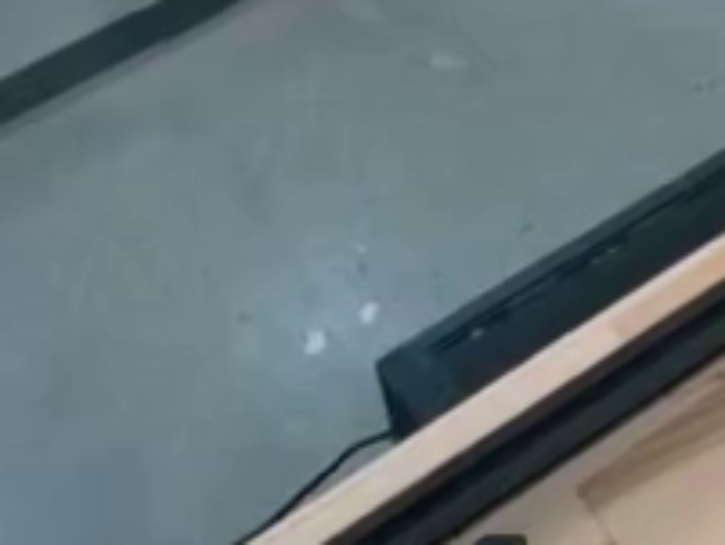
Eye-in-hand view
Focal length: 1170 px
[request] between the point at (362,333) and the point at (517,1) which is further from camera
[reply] It would be the point at (517,1).
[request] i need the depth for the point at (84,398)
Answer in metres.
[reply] About 1.45 m.
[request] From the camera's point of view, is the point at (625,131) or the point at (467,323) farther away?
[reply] The point at (625,131).
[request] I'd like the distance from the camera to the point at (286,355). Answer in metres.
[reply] Its depth is about 1.42 m.
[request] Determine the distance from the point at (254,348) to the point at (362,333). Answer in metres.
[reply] About 0.13 m, straight-line.
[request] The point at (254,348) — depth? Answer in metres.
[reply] The point at (254,348) sits about 1.44 m away.
